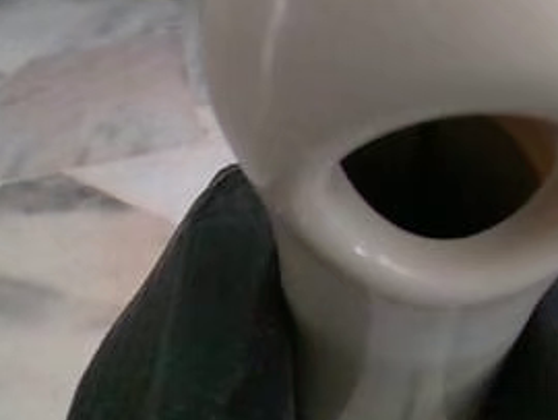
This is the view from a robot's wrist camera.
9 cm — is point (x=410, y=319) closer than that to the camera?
Yep.
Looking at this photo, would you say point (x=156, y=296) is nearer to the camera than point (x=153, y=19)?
Yep.
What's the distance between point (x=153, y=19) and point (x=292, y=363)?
Around 141.6 cm.
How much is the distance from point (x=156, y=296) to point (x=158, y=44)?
Around 134.4 cm.
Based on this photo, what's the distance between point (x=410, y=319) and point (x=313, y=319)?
Around 0.9 cm.
